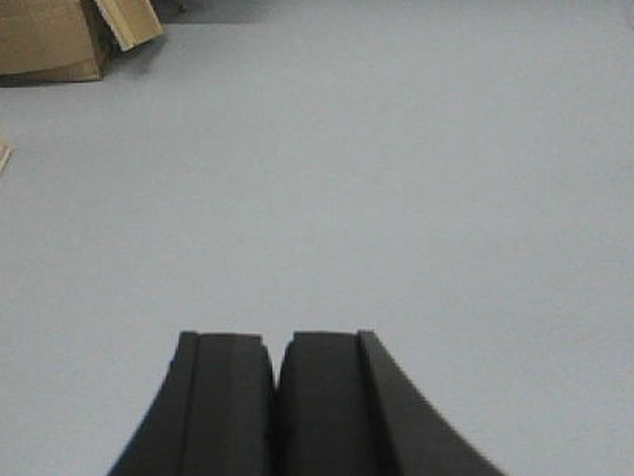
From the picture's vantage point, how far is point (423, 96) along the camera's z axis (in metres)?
1.910

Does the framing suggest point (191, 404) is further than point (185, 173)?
No

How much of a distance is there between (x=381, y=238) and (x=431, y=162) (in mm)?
284

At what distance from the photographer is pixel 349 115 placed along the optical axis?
6.051 feet

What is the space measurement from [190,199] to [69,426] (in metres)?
0.561

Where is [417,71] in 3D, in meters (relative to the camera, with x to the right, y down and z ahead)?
(0.260, -0.433, 2.001)

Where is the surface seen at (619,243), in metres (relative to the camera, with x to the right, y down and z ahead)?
(0.573, 0.008, 1.519)

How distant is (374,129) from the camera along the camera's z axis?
1.801m

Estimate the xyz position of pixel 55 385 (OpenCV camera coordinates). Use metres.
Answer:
(-0.414, 0.234, 1.233)

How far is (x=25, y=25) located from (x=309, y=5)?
858mm

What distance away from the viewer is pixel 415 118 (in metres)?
1.838

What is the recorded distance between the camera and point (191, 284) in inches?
55.40

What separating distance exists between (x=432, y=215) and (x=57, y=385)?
779 millimetres

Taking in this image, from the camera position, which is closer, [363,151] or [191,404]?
[191,404]

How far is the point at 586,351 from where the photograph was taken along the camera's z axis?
51.95 inches

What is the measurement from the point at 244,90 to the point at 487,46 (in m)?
0.687

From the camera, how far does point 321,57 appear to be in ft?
6.730

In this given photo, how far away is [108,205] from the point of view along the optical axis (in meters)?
1.568

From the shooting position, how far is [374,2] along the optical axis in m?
2.310

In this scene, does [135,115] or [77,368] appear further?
[135,115]

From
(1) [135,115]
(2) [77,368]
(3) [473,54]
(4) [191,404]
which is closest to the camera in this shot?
(4) [191,404]

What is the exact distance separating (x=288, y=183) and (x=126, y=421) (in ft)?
2.106

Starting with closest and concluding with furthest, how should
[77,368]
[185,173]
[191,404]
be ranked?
[191,404] < [77,368] < [185,173]
